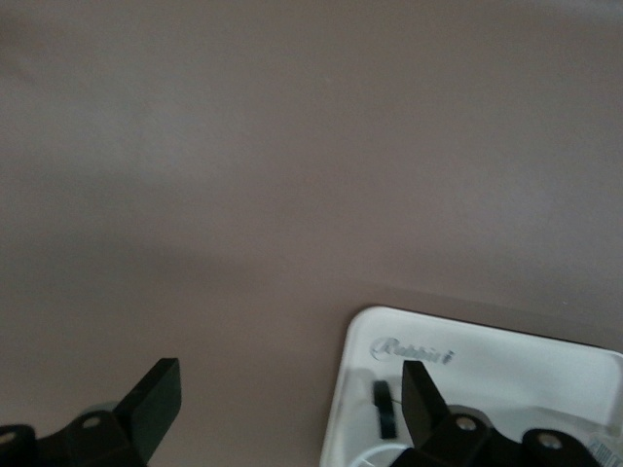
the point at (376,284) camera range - 40.3cm
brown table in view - true
